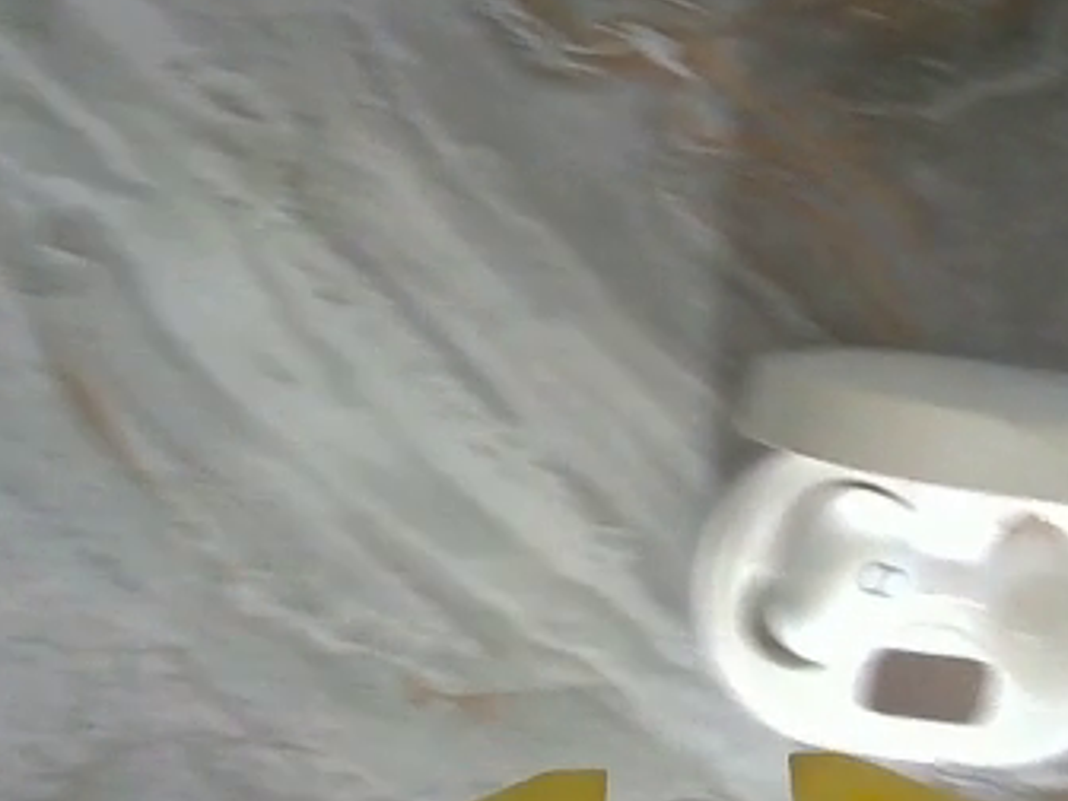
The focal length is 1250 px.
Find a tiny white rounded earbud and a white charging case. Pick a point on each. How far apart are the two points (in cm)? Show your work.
Tiny white rounded earbud: at (847, 561), depth ≈ 15.0 cm
White charging case: at (993, 449), depth ≈ 11.6 cm
Difference across the image ≈ 1.8 cm
Depth difference = 15.0 − 11.6 = 3.4 cm
Straight-line distance = √(difference across the image² + depth difference²) = √(1.8² + 3.4²) = 3.8 cm
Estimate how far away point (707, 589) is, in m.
0.155
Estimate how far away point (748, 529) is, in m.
0.152
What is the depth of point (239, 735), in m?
0.166
